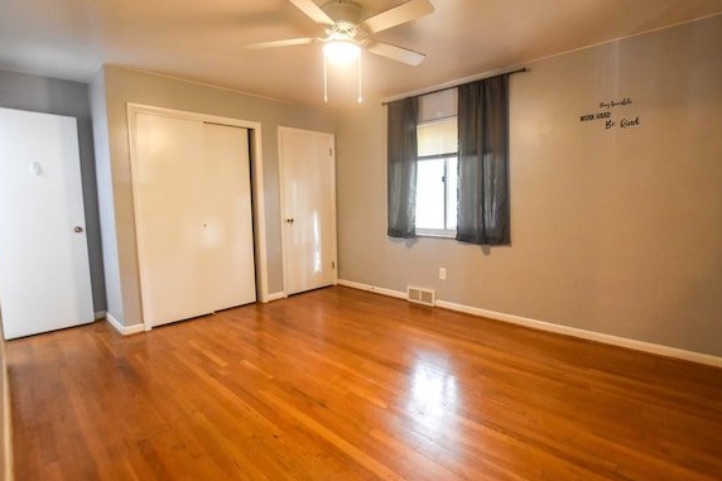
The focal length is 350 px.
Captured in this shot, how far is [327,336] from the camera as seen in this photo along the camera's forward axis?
321cm

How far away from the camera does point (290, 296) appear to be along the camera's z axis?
4.57m

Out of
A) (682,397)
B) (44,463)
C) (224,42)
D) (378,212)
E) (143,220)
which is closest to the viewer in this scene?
(44,463)

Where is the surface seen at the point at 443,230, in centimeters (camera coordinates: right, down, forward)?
(92, -11, 389)

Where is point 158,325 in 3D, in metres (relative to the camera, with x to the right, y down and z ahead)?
(-1.98, 0.83, 3.53)

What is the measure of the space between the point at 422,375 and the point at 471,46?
254cm

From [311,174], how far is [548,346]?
3337 mm

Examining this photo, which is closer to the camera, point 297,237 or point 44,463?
point 44,463

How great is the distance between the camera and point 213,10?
2.25 m

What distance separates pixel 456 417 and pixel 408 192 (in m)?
2.57

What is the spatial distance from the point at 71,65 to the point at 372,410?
3.75m

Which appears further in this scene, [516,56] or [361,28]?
[516,56]

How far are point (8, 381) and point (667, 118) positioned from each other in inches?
196

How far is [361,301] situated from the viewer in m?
4.29

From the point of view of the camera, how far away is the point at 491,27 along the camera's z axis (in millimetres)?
2455

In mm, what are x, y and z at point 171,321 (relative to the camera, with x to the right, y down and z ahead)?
(-1899, 808, 3613)

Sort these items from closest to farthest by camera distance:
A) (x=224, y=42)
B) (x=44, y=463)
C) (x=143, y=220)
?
1. (x=44, y=463)
2. (x=224, y=42)
3. (x=143, y=220)

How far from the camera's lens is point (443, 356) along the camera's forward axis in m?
2.76

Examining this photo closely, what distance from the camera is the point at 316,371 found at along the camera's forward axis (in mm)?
2569

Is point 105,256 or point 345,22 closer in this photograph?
point 345,22

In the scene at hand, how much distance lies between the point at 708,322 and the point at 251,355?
337 centimetres

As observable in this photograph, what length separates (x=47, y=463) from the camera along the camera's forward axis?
5.77ft

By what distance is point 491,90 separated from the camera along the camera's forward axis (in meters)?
3.28
